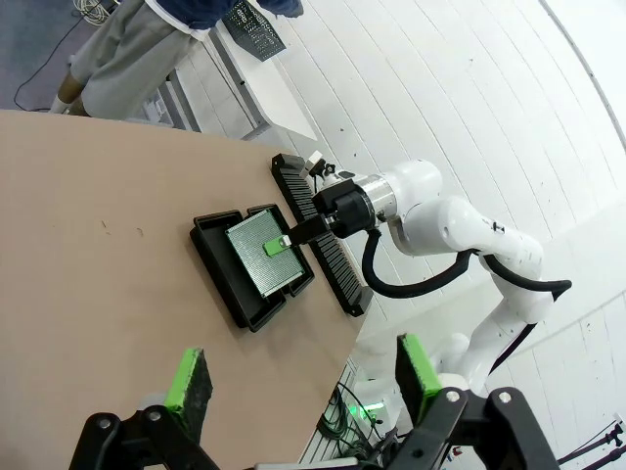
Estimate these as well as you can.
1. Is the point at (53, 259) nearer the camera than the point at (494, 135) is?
yes
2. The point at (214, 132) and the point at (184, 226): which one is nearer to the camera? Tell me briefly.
The point at (184, 226) is nearer the lens.
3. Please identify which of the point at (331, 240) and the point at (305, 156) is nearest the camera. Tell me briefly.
The point at (331, 240), it seems.
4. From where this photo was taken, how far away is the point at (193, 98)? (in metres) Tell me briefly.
Approximately 2.33m.
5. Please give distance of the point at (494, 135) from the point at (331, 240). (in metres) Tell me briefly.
The distance is about 1.31m.
